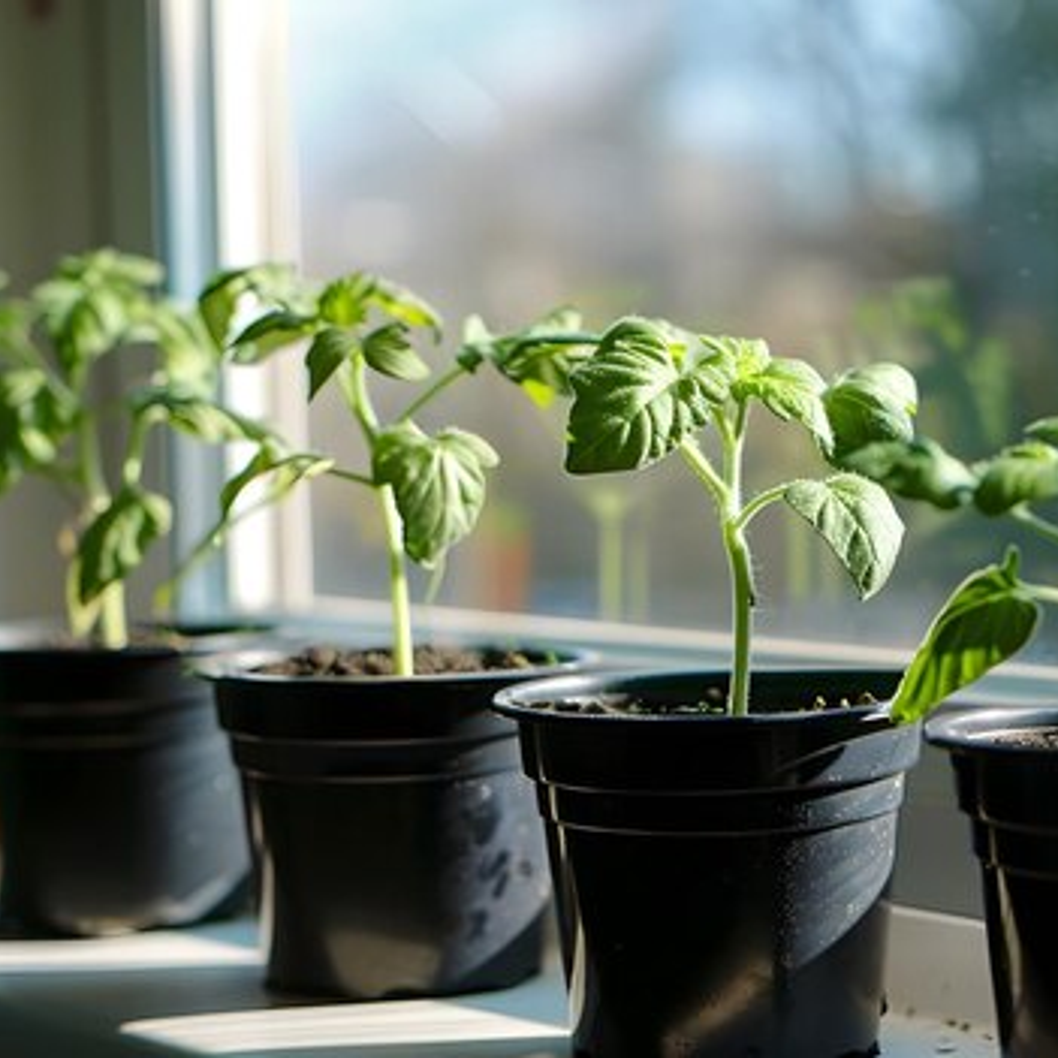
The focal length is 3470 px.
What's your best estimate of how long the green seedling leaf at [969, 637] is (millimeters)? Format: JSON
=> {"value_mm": 45}
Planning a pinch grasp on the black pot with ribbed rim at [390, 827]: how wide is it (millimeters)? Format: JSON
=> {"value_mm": 107}
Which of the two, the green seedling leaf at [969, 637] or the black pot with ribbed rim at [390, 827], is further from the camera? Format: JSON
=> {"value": "black pot with ribbed rim"}
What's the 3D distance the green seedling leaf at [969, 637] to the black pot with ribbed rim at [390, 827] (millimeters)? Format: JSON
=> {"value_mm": 225}
